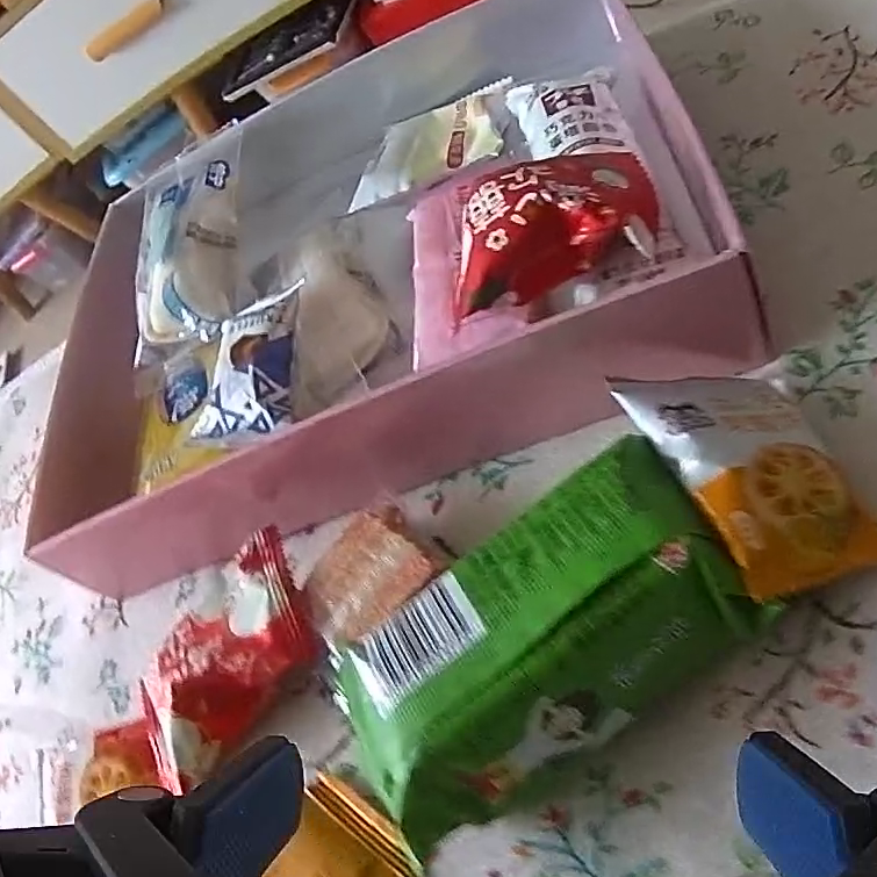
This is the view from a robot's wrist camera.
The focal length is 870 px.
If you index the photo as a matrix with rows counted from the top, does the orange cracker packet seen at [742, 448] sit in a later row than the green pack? No
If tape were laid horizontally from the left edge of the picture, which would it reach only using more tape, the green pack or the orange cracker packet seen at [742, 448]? The orange cracker packet
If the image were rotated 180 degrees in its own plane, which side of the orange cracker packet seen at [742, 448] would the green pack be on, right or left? Right
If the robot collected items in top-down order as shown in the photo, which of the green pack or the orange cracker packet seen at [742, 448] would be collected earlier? The orange cracker packet
